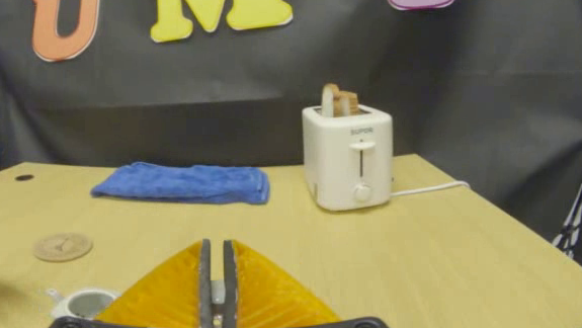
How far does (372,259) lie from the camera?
0.384m

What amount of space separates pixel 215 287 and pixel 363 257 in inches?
12.31

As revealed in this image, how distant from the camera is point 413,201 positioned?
53.3 centimetres

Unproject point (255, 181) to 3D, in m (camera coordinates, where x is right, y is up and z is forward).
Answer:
(-0.069, -0.041, 0.645)

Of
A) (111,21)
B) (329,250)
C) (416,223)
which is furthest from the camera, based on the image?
(111,21)

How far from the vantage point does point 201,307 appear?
0.319ft

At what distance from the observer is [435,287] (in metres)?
0.307

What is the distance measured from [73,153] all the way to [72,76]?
265 mm

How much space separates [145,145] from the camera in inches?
30.25

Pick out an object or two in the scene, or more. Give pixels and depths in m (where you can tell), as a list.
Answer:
- round coaster [63, 247]: 0.372 m
- toaster [347, 155]: 0.487 m
- wooden table [482, 276]
- blue cloth [182, 182]: 0.629 m

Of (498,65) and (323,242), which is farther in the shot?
(498,65)

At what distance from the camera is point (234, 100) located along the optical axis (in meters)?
0.710

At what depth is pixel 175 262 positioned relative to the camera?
126 millimetres

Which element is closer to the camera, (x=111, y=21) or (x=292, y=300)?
(x=292, y=300)

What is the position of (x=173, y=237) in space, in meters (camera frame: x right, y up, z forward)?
(-0.168, -0.131, 0.453)

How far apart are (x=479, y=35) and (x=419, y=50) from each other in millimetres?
155

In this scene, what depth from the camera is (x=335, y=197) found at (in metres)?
0.514

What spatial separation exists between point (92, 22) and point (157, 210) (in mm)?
639
